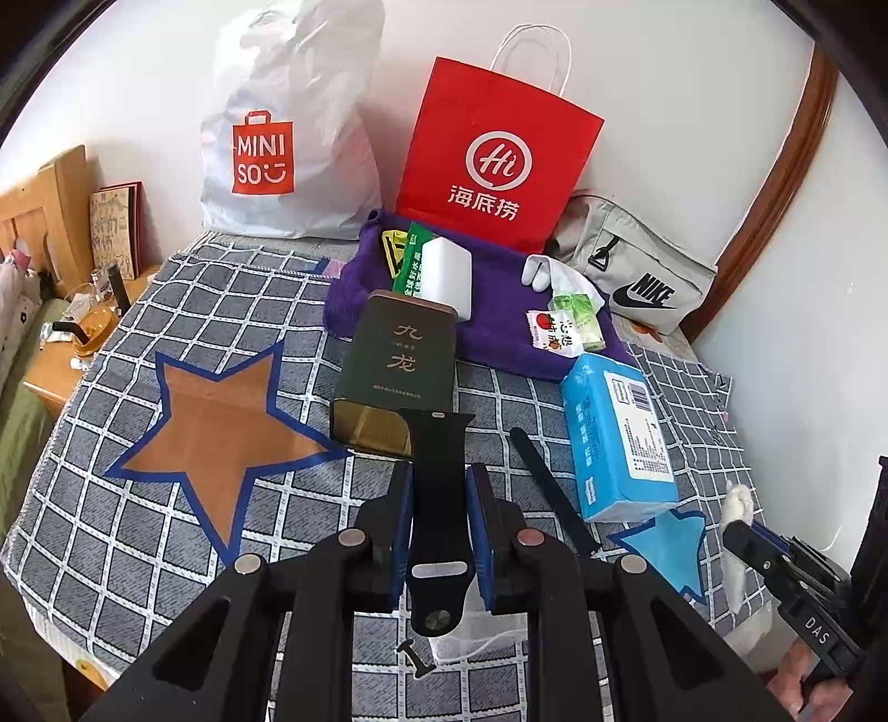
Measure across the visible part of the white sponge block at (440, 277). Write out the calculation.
Actual size ≈ 5.4 cm
Edge pixels: (420, 275), (471, 281)
Apparent size = sqrt((471 - 420)^2 + (281 - 275)^2) = 51 px
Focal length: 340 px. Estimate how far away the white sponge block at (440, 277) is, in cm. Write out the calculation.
Depth = focal length * actual size / apparent size = 340 * 5.4 / 51 = 36.0 cm
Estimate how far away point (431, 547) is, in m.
0.11
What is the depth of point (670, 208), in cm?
49.7
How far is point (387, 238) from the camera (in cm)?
40.3
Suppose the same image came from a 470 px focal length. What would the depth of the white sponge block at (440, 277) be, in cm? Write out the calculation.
Depth = focal length * actual size / apparent size = 470 * 5.4 / 51 = 49.8 cm
